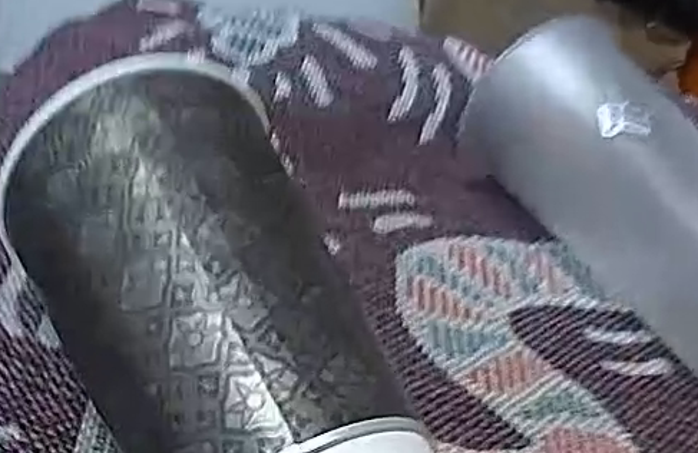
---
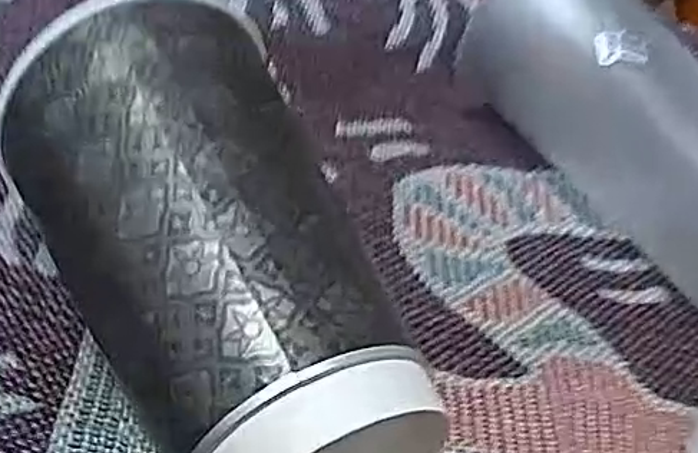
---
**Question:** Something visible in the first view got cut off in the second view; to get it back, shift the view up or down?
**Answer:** up

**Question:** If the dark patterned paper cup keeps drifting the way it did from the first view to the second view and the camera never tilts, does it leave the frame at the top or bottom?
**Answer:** top

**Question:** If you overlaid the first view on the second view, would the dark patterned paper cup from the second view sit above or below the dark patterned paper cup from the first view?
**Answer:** above

